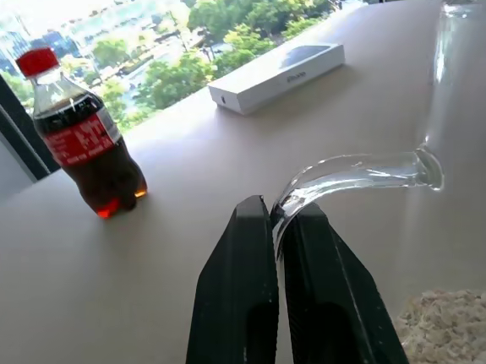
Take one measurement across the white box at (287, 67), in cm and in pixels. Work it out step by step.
Actual size ~ 18.5 cm
Edge pixels: (217, 104), (334, 43)
Apparent size = sqrt((334 - 217)**2 + (104 - 43)**2) = 132 px
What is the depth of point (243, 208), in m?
0.084
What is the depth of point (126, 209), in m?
0.306
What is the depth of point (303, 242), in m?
0.071
